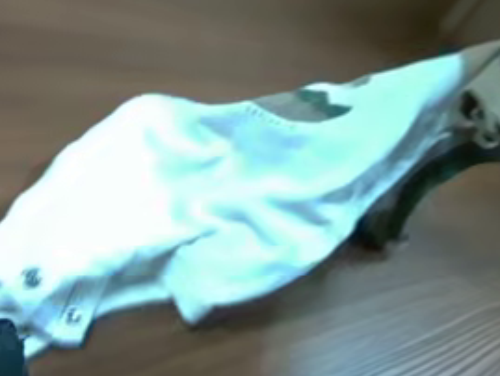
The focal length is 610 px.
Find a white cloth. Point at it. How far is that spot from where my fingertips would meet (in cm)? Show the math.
Where the fingertips would meet: pixel (315, 349), depth: about 9.5 cm
White cloth: pixel (201, 198), depth: about 33.0 cm
Ahead = object depth - fingertip depth = 33.0 - 9.5 = 23.5 cm
Right of the fingertips: about -6.4 cm
Down from the fingertips: about 0.0 cm
Total distance = sqrt(ahead^2 + right^2 + down^2) = sqrt(23.5^2 + (-6.4)^2 + 0.0^2) = 24.4 cm
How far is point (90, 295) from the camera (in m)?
0.272
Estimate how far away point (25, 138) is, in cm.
34.2
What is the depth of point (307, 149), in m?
0.342
